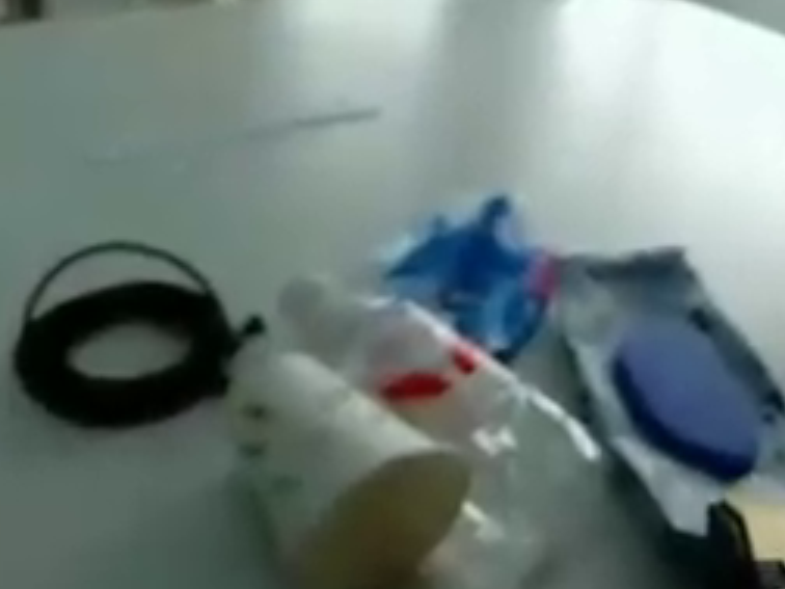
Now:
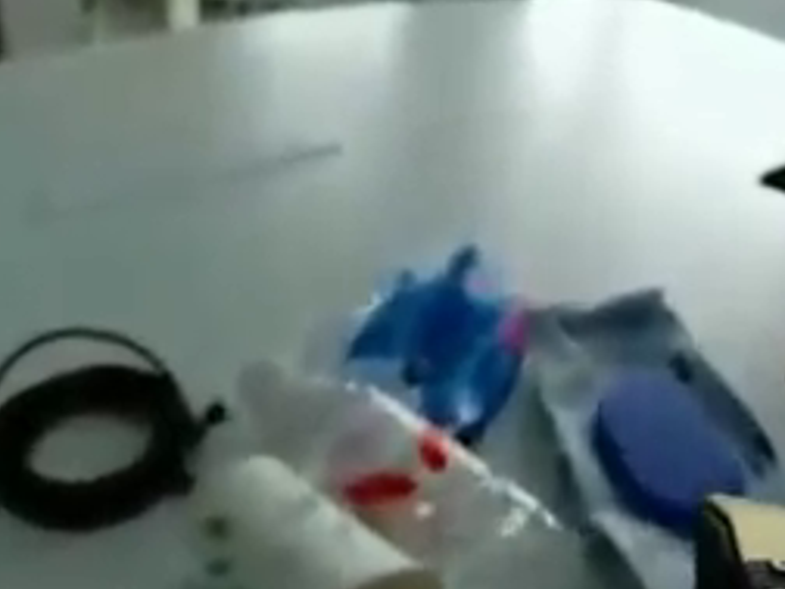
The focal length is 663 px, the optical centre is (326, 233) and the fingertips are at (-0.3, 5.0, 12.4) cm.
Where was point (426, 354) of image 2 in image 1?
[459, 287]
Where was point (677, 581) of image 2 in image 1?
[692, 508]
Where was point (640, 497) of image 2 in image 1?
[658, 432]
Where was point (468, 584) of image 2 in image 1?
[492, 495]
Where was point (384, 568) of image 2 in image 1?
[416, 448]
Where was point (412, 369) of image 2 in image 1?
[446, 296]
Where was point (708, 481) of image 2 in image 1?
[723, 424]
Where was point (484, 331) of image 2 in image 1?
[513, 276]
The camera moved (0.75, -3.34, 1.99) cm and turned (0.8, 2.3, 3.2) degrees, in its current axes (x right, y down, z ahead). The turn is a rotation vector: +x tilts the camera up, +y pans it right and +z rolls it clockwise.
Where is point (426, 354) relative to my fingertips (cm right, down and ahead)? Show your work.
Match in image 1: (459, 287)
Lens distortion: small
Corrected for the turn = (459, 287) rotated by (-0.8, -2.3, -3.2) degrees = (435, 289)
Parallax in y = 289 - 354 = -65 px
Pixels from centre = 289 - 233 = 56 px
Depth = (focal length * move down - pixels from centre * move ahead) / parallax = (663 * (-3.34) - 56 * 1.99) / (-65) = (-2214.42 - 111.44) / (-65) = -2325.86 / (-65) = 35.8 cm
Right of the camera = (x - centre x) * depth / focal length = (426 - 326) * 35.8 / 663 = 5.4 cm
Down from the camera = (y - centre y) * depth / focal length = (354 - 233) * 35.8 / 663 = 6.5 cm
From the fingertips = (right, down, depth) - fingertips = (5.4, 6.5, 35.8) - (-0.3, 5.0, 12.4) = (5.7, 1.5, 23.4) cm
Between the fingers? no
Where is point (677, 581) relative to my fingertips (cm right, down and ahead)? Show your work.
Match in image 1: (692, 508)
Lens distortion: too large to triangulate
Depth ≈ 22.2 cm
Right of the camera ≈ 14.8 cm
Down from the camera ≈ 14.6 cm
From the fingertips = (right, down, depth) - fingertips = (14.8, 14.6, 22.2) - (-0.3, 5.0, 12.4) = (15.1, 9.6, 9.8) cm
Between the fingers? no
